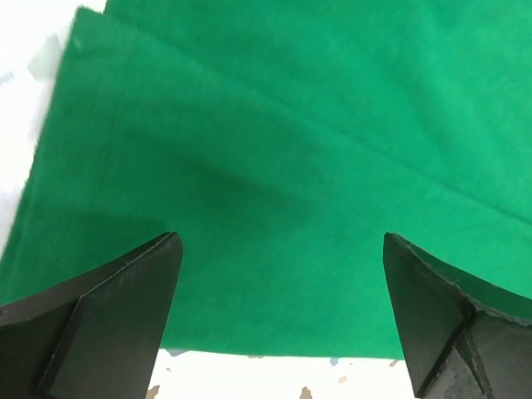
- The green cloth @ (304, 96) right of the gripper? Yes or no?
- yes
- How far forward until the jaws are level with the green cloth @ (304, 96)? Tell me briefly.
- 2.4 inches in the pointing direction.
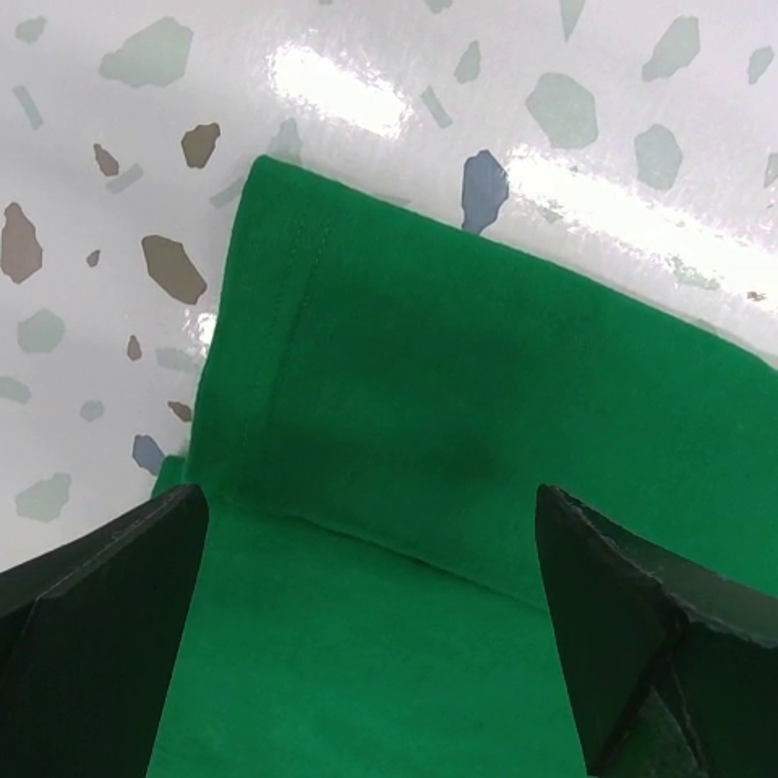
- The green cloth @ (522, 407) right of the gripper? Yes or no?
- yes
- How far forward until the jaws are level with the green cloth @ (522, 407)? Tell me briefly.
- 1.3 inches in the pointing direction.
